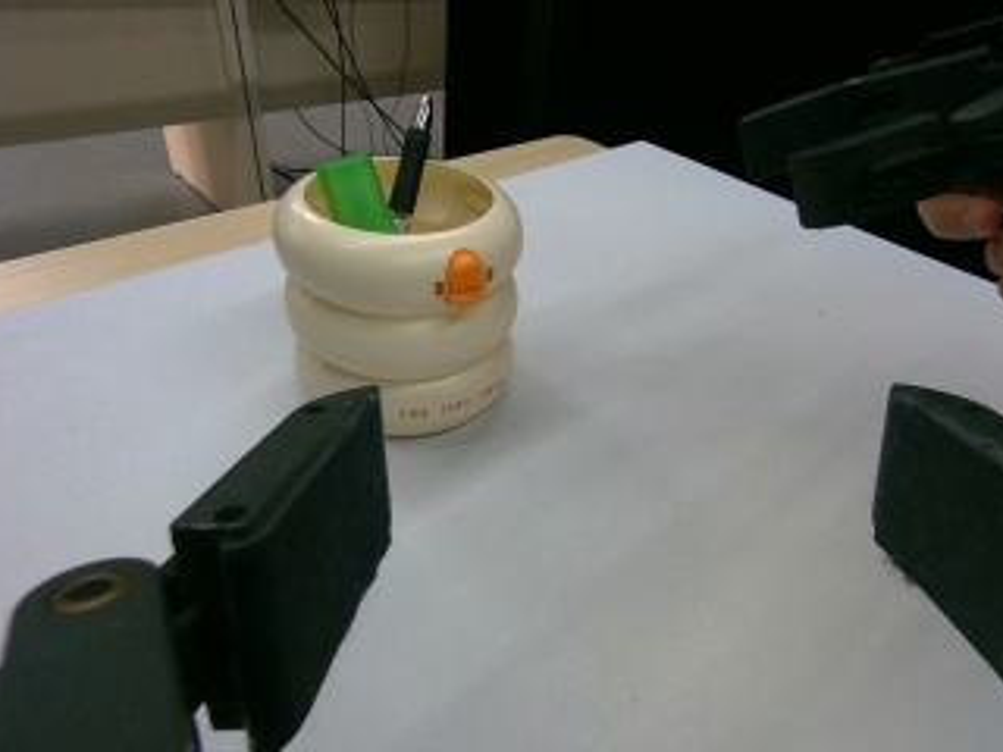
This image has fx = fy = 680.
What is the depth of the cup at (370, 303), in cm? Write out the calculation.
Actual span ≈ 9.5 cm
Edge pixels: (287, 312), (515, 288)
Span in pixels = √((515 − 287)² + (312 − 288)²) = 229 px
Distance = focal length × actual span ÷ span in pixels = 680 × 9.5 ÷ 229 = 28.2 cm
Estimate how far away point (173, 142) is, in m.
1.920
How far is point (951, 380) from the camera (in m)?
0.401
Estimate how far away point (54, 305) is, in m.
0.358
